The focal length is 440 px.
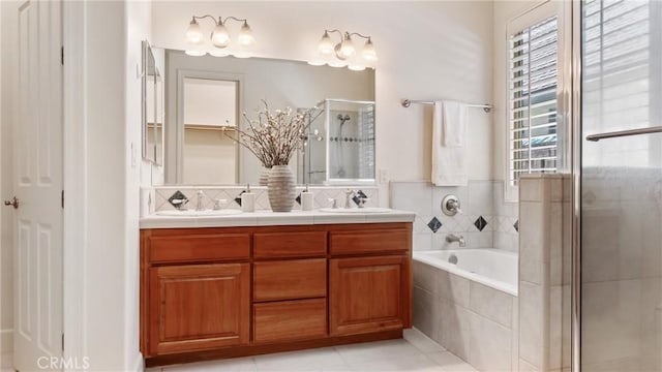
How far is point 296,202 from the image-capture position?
123 inches

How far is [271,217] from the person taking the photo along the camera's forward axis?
2490 millimetres

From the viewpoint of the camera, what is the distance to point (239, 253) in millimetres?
2432

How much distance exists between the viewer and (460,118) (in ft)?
11.4

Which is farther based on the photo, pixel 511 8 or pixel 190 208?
pixel 511 8

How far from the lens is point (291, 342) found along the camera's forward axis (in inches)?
102

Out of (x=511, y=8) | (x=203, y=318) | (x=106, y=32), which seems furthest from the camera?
(x=511, y=8)

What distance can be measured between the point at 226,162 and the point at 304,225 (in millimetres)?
841

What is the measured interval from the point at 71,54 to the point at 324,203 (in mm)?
1849

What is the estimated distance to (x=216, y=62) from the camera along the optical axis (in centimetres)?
304

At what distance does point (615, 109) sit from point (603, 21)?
395 millimetres

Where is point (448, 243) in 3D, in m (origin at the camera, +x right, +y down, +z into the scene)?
(0.93, 0.45, 3.48)

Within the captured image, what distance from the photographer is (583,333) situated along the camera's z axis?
1920 mm

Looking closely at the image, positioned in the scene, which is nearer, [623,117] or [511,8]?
[623,117]

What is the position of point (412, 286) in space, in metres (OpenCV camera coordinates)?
(0.52, 0.65, 2.83)

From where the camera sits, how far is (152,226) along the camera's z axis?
2.28 m

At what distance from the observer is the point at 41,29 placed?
205 cm

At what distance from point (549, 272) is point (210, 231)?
1.68 meters

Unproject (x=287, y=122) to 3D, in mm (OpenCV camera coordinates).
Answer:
(-311, -450, 3119)

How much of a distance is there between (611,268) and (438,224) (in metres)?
1.62

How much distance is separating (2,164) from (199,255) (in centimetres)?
136

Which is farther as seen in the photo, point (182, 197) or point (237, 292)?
point (182, 197)

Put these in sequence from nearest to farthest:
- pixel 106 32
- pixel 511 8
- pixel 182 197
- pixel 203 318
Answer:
1. pixel 106 32
2. pixel 203 318
3. pixel 182 197
4. pixel 511 8
